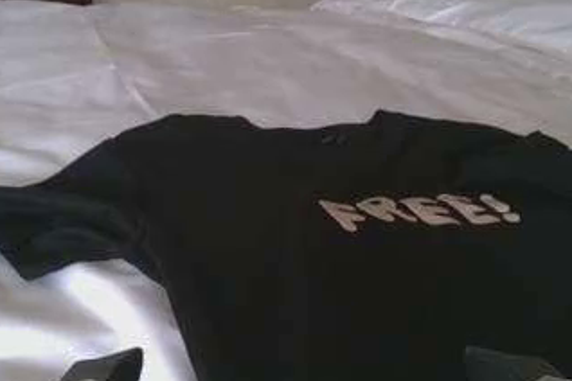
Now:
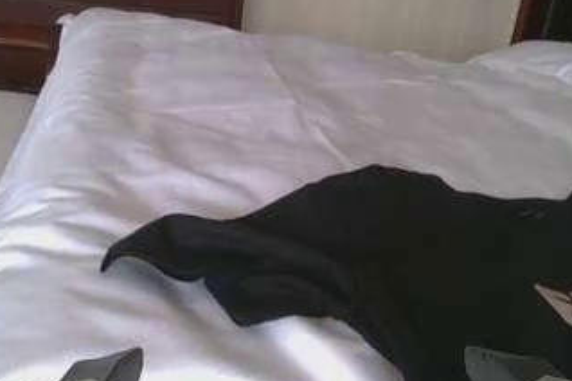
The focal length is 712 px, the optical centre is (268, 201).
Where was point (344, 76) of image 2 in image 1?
[174, 35]
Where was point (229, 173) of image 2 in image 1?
[38, 143]
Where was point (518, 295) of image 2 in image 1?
[301, 212]
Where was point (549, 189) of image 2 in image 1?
[356, 114]
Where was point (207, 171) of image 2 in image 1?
[16, 144]
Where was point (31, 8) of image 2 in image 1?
out of view
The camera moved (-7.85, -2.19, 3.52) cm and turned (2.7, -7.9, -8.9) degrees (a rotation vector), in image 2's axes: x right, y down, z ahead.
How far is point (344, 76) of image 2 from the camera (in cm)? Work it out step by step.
Match in image 1: (174, 35)
Lens distortion: small
With the camera's turn undone = (174, 35) rotated by (-2.7, 7.9, 8.9) degrees = (297, 66)
Disparity in x = 297 - 344 = -47 px
Pixels from centre = 297 - 268 = 29 px
Depth = (focal length × move right - pixels from centre × move ahead) / disparity = (712 × (-7.85) - 29 × 3.52) / (-47) = (-5589.2 - 102.08) / (-47) = -5691.28 / (-47) = 121.1 cm
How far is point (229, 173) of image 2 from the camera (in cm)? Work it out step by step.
Match in image 1: (38, 143)
Lens distortion: small
With the camera's turn undone = (38, 143) rotated by (-2.7, 7.9, 8.9) degrees = (151, 152)
Disparity in x = 151 - 229 = -78 px
Pixels from centre = 151 - 268 = -117 px
Depth = (focal length × move right - pixels from centre × move ahead) / disparity = (712 × (-7.85) - (-117) × 3.52) / (-78) = (-5589.2 - (-411.84)) / (-78) = -5177.36 / (-78) = 66.4 cm
